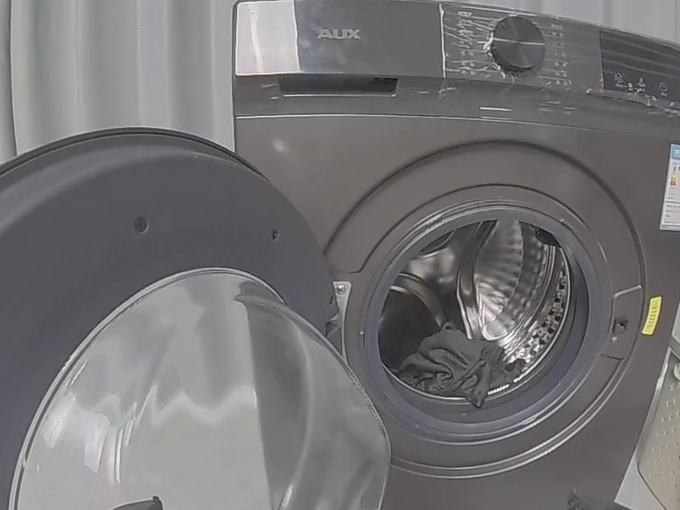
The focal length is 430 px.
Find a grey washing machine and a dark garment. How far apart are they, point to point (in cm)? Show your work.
Grey washing machine: at (491, 172), depth ≈ 46.4 cm
Dark garment: at (452, 362), depth ≈ 65.4 cm
Difference across the image ≈ 24.7 cm
Depth difference = 65.4 - 46.4 = 19.0 cm
Distance = √(difference across the image² + depth difference²) = √(24.7² + 19.0²) = 31.2 cm
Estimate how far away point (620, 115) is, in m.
0.434
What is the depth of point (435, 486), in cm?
59.6
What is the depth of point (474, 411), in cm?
61.3
